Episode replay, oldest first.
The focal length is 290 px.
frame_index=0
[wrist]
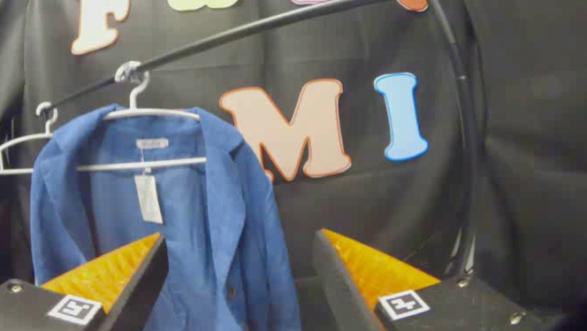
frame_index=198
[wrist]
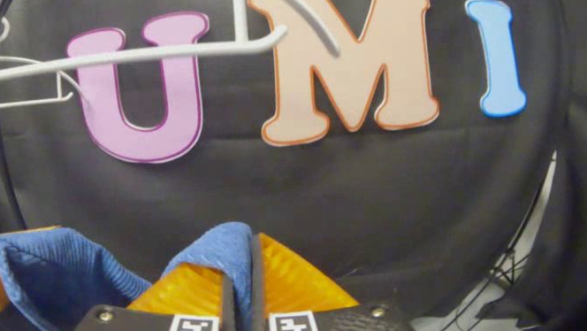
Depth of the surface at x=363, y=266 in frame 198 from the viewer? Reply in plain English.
Roughly 0.557 m.
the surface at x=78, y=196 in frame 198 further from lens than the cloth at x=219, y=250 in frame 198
Yes.
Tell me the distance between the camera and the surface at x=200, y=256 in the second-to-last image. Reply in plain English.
The depth is 0.460 m.
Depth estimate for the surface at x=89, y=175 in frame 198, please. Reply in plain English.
0.453 m or so.
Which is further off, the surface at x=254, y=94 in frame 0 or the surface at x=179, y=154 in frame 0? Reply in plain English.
It's the surface at x=254, y=94 in frame 0.
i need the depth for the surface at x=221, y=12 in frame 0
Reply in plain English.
It's about 0.701 m away.
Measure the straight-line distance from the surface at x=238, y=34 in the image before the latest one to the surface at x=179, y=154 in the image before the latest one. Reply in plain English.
Approximately 0.240 m.
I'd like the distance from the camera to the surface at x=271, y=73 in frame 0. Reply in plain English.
It's 0.730 m away.
